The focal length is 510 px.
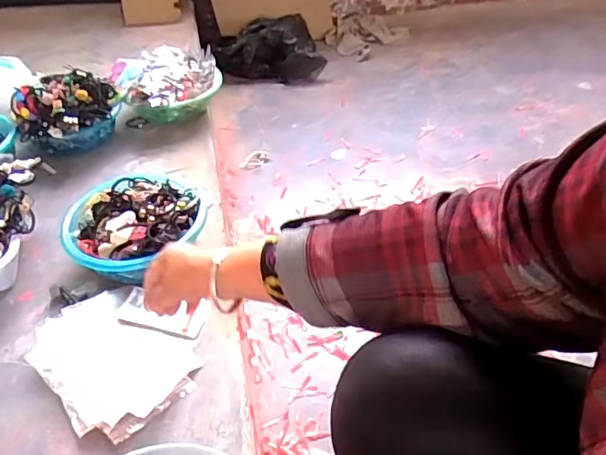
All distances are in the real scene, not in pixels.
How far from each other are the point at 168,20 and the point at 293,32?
1.448 feet

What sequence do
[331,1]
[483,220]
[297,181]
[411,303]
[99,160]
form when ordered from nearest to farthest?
[483,220] → [411,303] → [99,160] → [297,181] → [331,1]

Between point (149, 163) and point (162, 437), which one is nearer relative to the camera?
point (162, 437)

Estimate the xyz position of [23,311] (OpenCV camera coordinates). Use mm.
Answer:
(-426, 129, 754)

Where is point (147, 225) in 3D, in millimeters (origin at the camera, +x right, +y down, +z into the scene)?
(-237, -3, 767)

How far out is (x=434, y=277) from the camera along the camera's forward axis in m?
0.37

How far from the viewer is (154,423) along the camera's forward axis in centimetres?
62.3

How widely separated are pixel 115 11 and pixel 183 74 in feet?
2.88

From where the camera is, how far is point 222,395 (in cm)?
66.1

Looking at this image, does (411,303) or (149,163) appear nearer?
(411,303)

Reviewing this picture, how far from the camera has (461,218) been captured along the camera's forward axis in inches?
13.79

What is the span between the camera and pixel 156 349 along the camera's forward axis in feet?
2.34

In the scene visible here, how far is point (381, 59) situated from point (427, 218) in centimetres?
160.9

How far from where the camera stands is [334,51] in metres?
1.92

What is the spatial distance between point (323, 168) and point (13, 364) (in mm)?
904

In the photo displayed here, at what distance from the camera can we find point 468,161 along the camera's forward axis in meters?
1.40

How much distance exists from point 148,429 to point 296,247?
34.1cm

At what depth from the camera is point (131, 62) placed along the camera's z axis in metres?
1.15

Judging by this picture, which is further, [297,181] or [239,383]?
[297,181]

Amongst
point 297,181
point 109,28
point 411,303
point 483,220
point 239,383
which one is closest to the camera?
point 483,220

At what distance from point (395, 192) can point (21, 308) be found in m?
0.88

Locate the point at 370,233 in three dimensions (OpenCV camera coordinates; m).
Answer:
(0.054, 0.005, 0.413)

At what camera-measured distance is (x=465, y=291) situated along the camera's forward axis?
1.168 feet
